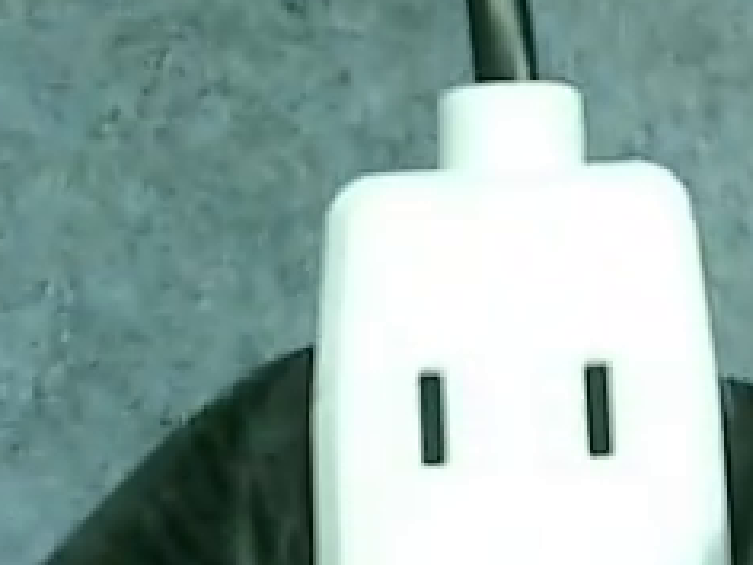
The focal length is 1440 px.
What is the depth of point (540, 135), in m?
0.120
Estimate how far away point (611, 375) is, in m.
0.110
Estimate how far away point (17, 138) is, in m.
0.186
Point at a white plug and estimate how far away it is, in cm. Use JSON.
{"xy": [492, 311], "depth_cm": 11.2}
